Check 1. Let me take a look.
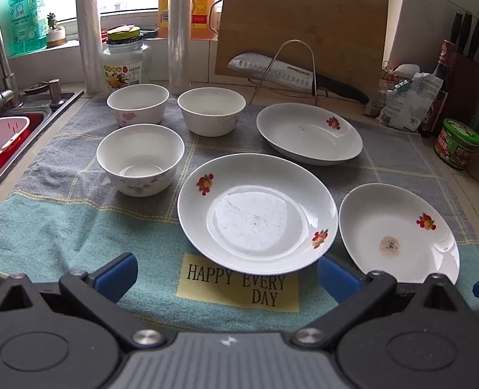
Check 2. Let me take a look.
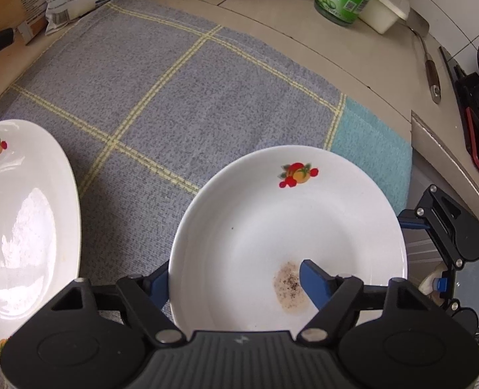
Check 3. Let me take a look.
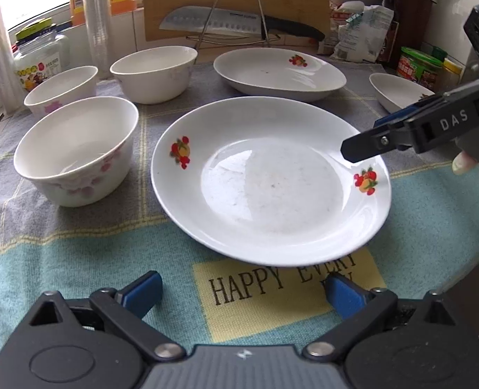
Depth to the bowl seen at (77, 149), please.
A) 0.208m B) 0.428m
A)
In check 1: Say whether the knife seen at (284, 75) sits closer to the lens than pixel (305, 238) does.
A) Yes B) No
B)
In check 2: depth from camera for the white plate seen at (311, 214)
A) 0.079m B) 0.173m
B)
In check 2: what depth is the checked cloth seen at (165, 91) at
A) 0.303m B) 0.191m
B)
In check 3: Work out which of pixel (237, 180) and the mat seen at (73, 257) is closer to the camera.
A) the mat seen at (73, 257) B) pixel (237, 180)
A)
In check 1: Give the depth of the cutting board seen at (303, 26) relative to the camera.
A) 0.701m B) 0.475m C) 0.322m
B)
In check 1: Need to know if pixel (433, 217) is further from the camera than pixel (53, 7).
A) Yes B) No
B)
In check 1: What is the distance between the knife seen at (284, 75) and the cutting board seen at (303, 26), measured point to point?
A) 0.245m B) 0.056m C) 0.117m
C)
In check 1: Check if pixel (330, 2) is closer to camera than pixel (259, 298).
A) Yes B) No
B)
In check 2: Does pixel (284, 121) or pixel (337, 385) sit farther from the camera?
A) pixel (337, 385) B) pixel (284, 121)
B)
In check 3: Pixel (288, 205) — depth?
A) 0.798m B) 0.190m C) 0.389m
B)
